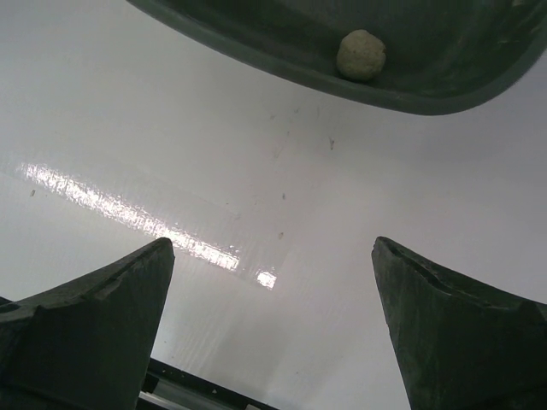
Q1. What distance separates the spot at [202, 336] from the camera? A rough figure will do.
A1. ~11 in

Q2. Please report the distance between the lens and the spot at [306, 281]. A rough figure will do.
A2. ~11 in

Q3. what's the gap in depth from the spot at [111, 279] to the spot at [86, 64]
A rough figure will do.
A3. ~5 in

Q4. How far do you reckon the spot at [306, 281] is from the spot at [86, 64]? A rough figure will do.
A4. ~9 in

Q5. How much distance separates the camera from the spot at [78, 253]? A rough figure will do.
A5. ~11 in

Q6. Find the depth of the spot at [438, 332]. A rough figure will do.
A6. ~4 in

